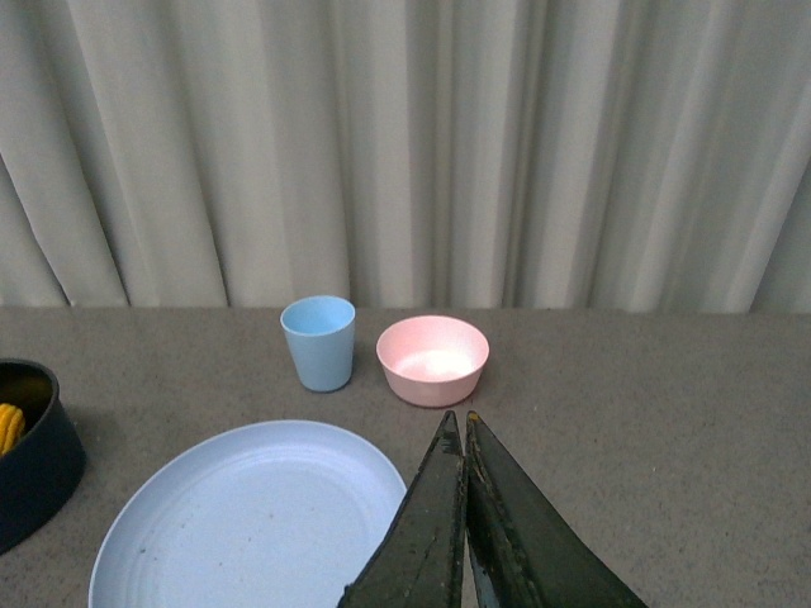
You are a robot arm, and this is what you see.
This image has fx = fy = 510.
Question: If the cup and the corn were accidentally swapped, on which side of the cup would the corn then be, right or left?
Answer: Right

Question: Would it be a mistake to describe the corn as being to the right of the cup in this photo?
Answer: Yes

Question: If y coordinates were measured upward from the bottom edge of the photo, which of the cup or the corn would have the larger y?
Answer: The cup

